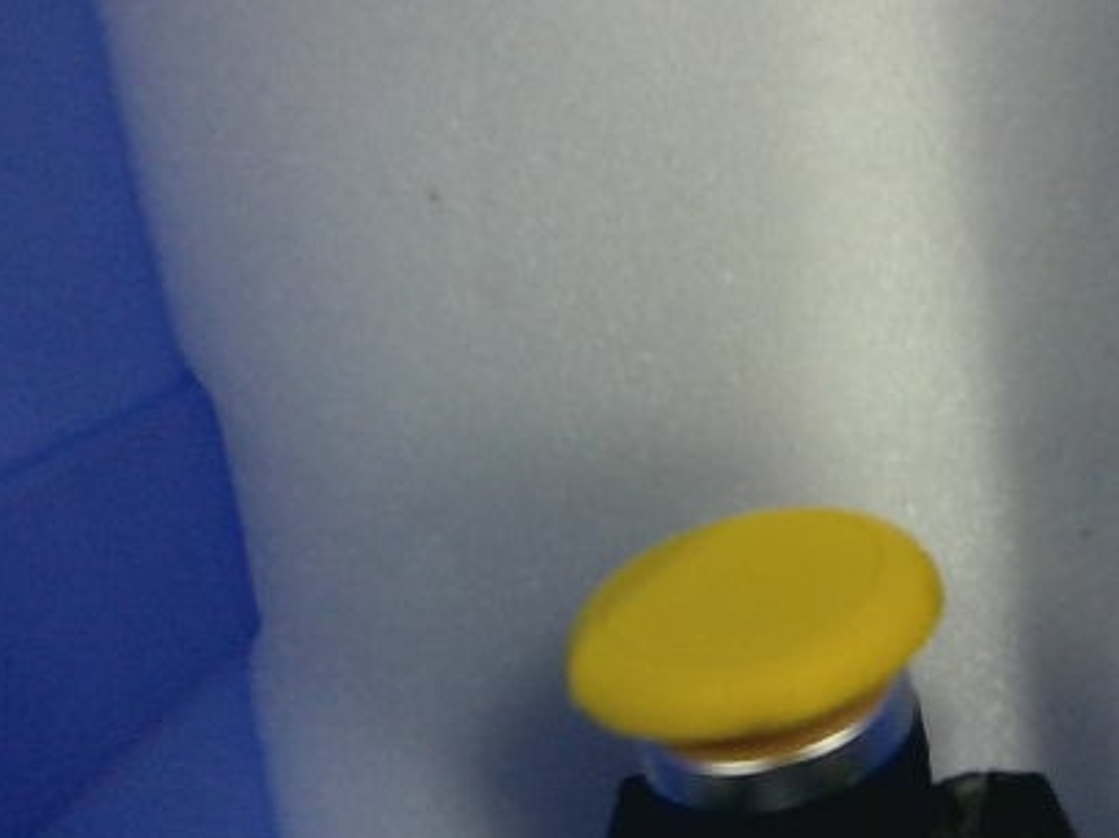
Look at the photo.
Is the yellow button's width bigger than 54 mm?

no

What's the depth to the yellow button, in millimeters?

133 mm

